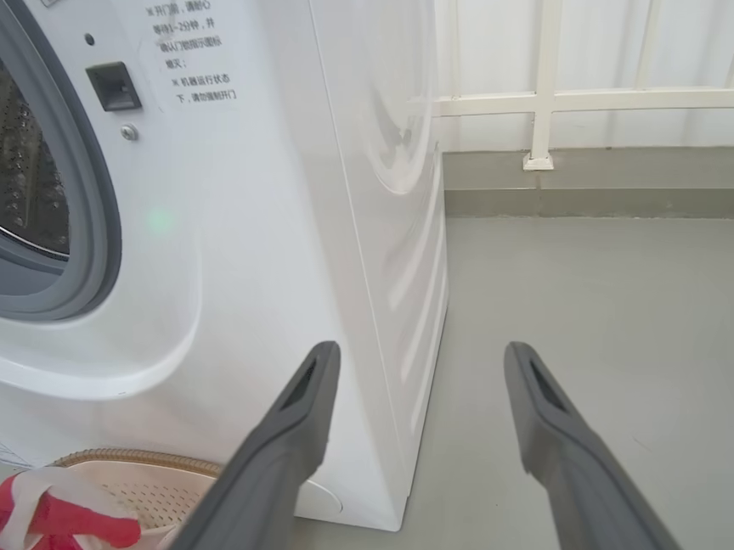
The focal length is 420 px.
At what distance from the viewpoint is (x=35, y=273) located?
16.49 inches

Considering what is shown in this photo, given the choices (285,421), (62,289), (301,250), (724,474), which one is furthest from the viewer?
(724,474)

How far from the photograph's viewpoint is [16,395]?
43.8cm

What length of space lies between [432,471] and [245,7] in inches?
20.08

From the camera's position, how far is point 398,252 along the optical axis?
39.5cm

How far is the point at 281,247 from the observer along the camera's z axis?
0.236m

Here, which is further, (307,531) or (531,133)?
(531,133)

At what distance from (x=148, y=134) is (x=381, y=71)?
17.7 centimetres

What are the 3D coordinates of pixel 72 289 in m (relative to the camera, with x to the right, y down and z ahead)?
(-0.223, 0.012, 0.334)

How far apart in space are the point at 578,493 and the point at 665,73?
1243 mm

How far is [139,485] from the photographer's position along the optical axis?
0.450m

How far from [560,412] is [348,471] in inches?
13.16

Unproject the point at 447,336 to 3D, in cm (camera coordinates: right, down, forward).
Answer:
(14.0, 10.9, 72.3)

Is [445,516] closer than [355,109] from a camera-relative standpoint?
No

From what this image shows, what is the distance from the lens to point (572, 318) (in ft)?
2.360

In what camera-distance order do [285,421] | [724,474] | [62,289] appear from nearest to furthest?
[285,421] → [62,289] → [724,474]

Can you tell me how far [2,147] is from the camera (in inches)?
23.13

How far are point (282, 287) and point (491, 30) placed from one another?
40.60 inches

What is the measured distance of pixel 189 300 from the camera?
0.301 metres

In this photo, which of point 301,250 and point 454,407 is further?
point 454,407

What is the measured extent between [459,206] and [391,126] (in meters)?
0.748

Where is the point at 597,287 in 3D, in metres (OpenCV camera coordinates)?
(0.449, 0.022, 0.778)

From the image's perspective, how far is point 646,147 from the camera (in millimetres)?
1098
